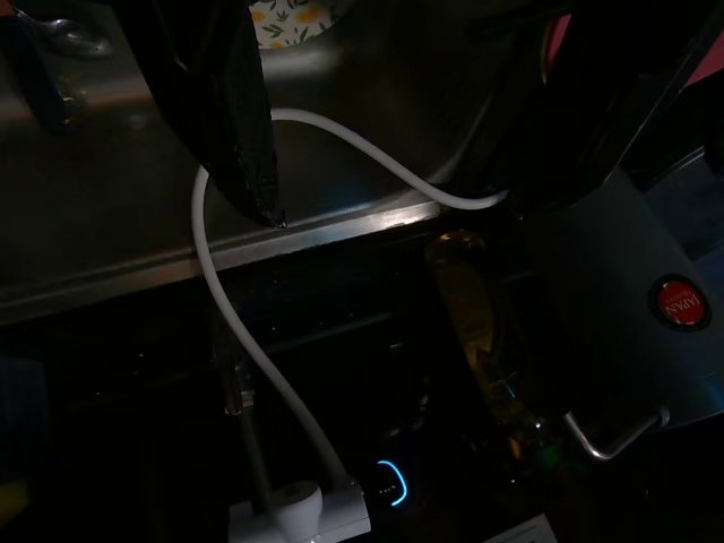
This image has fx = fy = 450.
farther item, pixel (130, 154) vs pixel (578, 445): Pixel (130, 154).
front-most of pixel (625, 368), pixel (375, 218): Pixel (625, 368).
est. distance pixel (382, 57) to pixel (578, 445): 16 in.
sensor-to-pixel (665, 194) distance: 21 in.
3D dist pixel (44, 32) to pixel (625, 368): 22 in.
